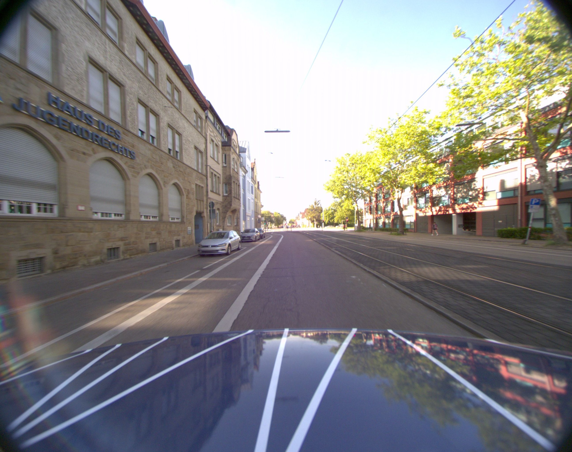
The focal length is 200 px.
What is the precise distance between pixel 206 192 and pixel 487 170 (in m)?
28.7

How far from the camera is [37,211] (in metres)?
6.76

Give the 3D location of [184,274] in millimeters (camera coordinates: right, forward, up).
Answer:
(-3919, 7653, -1742)

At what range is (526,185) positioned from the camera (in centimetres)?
1755

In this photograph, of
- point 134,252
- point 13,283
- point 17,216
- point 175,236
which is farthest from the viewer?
point 175,236

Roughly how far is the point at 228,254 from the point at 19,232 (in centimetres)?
728

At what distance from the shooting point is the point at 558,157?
15.3m

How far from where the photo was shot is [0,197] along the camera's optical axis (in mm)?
5837

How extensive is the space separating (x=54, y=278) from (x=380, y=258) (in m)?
12.1

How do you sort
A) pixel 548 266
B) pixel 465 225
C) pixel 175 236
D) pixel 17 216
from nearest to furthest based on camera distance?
pixel 548 266 → pixel 17 216 → pixel 175 236 → pixel 465 225

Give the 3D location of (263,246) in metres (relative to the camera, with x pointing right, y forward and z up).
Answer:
(-1.92, 16.62, -1.55)

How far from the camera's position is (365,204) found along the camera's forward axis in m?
54.7

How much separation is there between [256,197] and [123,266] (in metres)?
40.2

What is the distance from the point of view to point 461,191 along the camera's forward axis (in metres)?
24.2

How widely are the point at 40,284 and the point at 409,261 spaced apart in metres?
12.5

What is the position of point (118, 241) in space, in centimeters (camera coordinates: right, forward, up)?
(-799, 952, -64)

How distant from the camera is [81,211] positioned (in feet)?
25.7

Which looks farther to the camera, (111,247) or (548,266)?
(111,247)

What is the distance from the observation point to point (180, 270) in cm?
844

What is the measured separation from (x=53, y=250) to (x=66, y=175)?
107 inches

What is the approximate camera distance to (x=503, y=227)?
19409mm

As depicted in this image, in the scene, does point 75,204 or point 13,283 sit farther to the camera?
point 75,204
